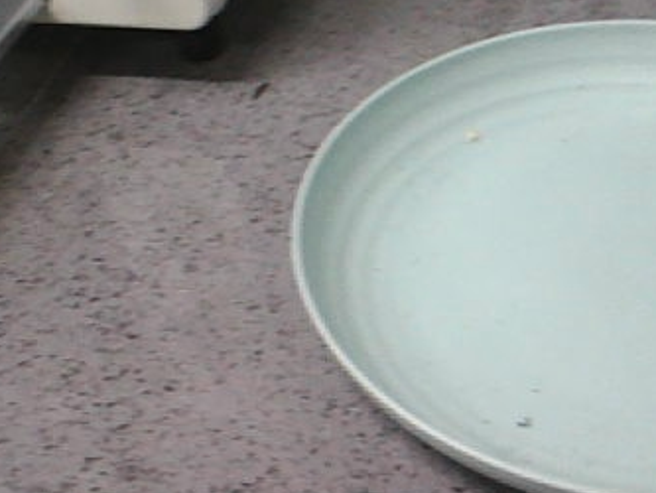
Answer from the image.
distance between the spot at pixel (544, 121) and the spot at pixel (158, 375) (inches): 6.5
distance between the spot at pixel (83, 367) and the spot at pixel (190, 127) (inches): 4.9
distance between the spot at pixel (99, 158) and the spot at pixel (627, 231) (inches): 7.6
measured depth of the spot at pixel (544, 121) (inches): 13.7
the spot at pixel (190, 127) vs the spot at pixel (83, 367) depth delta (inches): 3.6
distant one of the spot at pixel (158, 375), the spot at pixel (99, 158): spot at pixel (99, 158)
